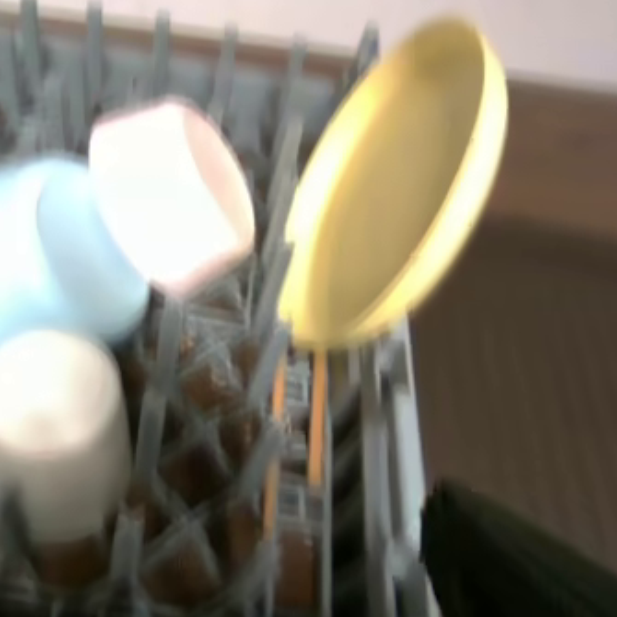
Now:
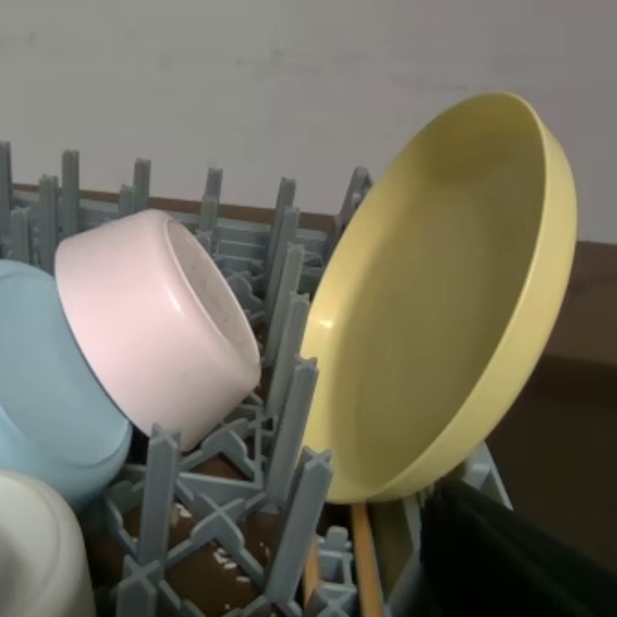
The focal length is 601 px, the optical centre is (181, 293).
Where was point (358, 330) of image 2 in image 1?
[342, 203]
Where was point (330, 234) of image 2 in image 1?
[334, 88]
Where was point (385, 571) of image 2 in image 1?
[333, 393]
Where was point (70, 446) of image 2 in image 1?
[107, 305]
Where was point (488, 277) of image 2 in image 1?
[440, 185]
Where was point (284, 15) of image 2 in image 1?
out of view
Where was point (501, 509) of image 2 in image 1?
on the gripper
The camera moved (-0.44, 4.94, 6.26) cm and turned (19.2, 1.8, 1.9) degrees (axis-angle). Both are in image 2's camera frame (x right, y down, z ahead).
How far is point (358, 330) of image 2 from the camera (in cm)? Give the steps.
Match in image 1: (342, 203)
Lens distortion: small
Without the rotation = (342, 203) rotated by (-19.2, -1.8, -1.9) degrees = (323, 401)
Parallax in y = 401 - 330 = 71 px
Pixels from centre = 401 - 293 = 108 px
Depth = (focal length * move down - pixels from centre * move ahead) / parallax = (601 * 4.94 - 108 * 6.26) / 71 = (2968.94 - 676.08) / 71 = 2292.86 / 71 = 32.3 cm
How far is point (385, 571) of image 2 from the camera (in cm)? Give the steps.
Match in image 1: (333, 393)
Lens distortion: small
Without the rotation = (333, 393) rotated by (-19.2, -1.8, -1.9) degrees = (337, 614)
Parallax in x = 337 - 385 = -48 px
Pixels from centre = 337 - 181 = 156 px
Depth = (focal length * move right - pixels from centre * move ahead) / parallax = (601 * (-0.44) - 156 * 6.26) / (-48) = (-264.44 - 976.56) / (-48) = -1241 / (-48) = 25.9 cm
